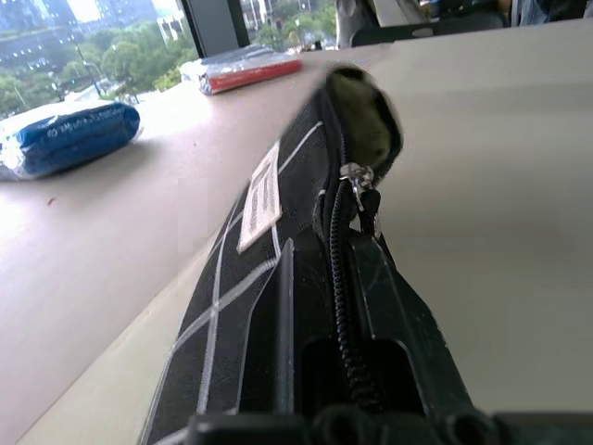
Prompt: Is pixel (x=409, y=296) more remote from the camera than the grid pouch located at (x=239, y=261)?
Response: no

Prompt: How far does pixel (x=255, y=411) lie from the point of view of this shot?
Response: around 2.5 inches

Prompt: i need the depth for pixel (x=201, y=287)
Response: around 7.0 inches

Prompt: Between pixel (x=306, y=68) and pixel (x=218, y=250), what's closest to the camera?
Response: pixel (x=218, y=250)

